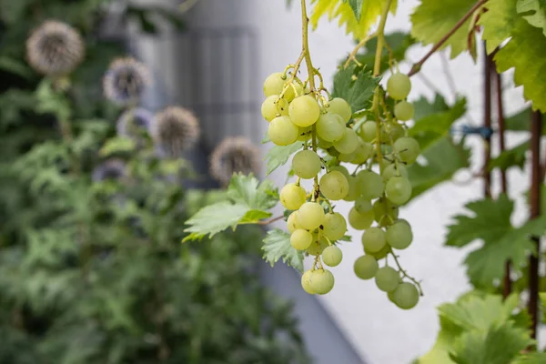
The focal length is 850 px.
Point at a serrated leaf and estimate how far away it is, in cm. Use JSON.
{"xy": [355, 86], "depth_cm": 46.0}
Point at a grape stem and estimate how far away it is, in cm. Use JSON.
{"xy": [407, 276], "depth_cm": 49.9}
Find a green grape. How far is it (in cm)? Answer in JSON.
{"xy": [304, 111], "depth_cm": 40.6}
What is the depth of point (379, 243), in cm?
48.3
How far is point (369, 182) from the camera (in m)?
0.47
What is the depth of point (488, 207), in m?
0.70
